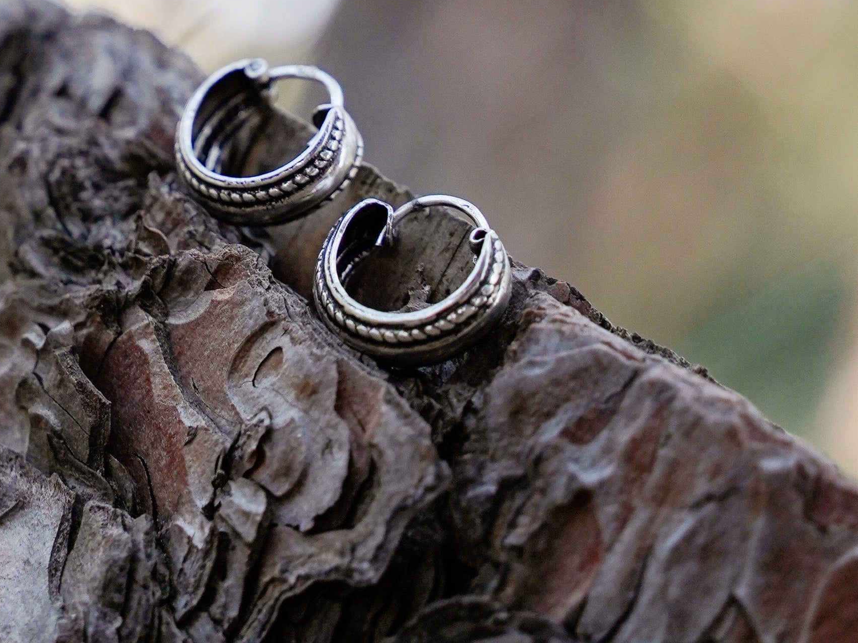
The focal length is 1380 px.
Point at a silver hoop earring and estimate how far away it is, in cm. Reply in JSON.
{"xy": [426, 321], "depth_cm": 9.8}
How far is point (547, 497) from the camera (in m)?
0.089
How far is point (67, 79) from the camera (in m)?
0.139
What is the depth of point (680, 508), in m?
0.087
